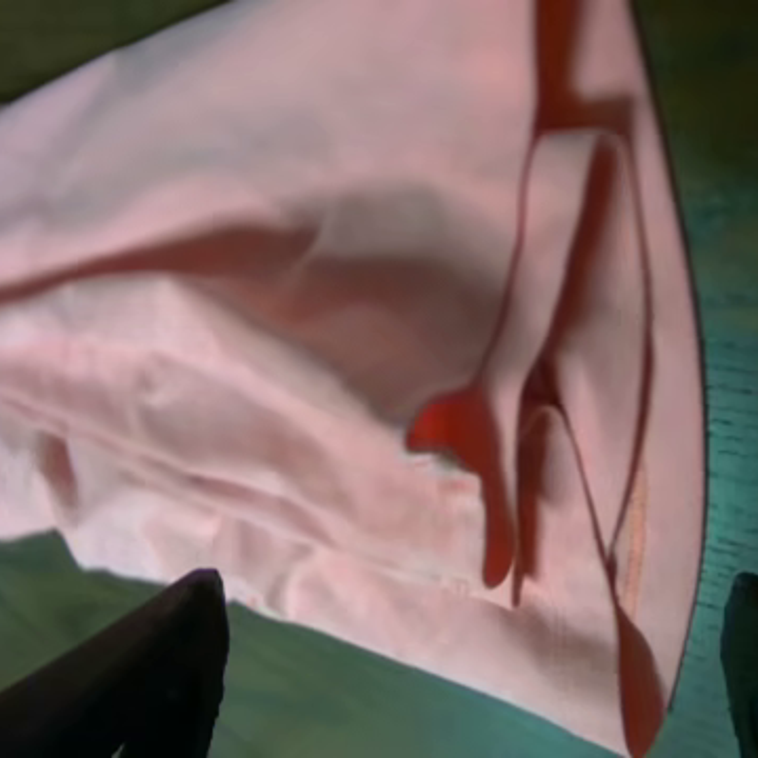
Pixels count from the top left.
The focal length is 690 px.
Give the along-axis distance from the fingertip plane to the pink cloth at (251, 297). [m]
Close to 0.103 m.
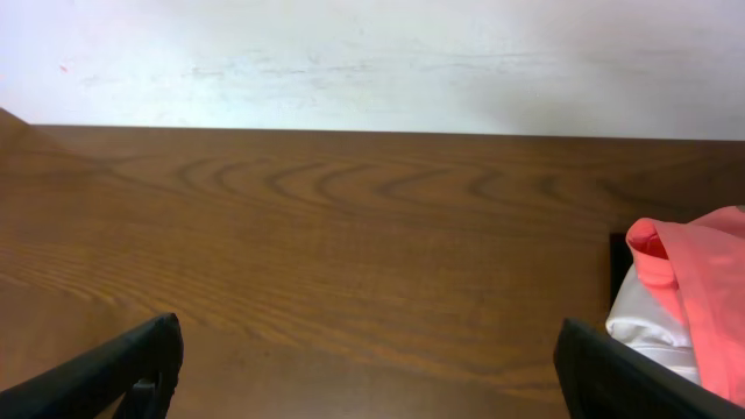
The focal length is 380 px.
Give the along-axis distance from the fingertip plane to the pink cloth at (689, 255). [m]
Close to 0.196 m.
